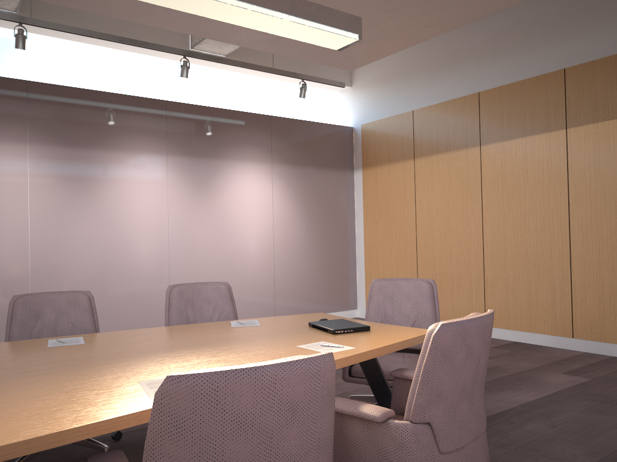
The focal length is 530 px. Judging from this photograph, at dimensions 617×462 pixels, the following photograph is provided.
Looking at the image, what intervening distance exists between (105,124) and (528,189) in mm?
4948

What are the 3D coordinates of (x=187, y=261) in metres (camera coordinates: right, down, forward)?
(-1.54, 0.39, 6.79)

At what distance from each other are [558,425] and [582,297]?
8.41 feet

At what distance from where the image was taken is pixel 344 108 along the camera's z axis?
8.70m

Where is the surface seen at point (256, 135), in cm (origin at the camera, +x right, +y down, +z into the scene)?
(-73, -133, 746)

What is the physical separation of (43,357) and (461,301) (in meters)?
5.50

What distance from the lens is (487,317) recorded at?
200 cm

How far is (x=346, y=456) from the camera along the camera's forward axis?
203cm

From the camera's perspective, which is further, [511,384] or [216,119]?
[216,119]

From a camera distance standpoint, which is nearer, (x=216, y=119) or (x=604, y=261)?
(x=604, y=261)

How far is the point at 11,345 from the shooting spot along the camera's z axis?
269cm

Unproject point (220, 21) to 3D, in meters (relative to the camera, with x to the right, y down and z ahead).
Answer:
(-0.74, -1.76, 4.48)

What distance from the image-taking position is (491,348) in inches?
234

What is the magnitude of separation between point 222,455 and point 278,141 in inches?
263

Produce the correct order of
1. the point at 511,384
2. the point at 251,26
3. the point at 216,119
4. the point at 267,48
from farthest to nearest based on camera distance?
the point at 216,119 > the point at 267,48 > the point at 511,384 > the point at 251,26

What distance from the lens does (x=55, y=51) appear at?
6234mm

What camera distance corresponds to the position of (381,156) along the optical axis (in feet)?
26.3

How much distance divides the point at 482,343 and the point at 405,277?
18.7ft

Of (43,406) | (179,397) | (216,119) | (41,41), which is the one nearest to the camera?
(179,397)

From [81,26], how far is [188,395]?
606 centimetres

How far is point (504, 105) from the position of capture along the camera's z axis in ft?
20.9

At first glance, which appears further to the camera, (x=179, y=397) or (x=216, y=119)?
(x=216, y=119)

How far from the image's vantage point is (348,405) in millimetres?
2003
